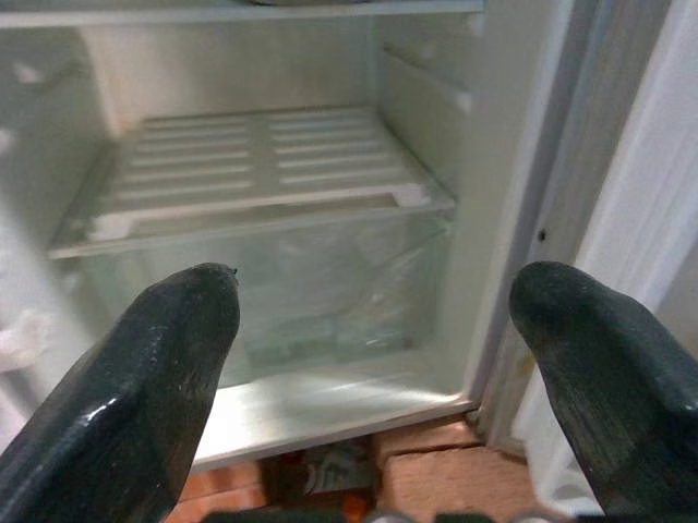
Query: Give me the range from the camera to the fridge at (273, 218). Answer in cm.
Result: 39.3 cm
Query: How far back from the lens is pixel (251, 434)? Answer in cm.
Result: 48.3 cm
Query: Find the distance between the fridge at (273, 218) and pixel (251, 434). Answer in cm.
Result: 24.6 cm
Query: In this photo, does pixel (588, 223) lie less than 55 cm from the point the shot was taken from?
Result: yes
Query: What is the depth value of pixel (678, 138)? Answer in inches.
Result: 8.9 in
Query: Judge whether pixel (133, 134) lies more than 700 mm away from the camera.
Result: no
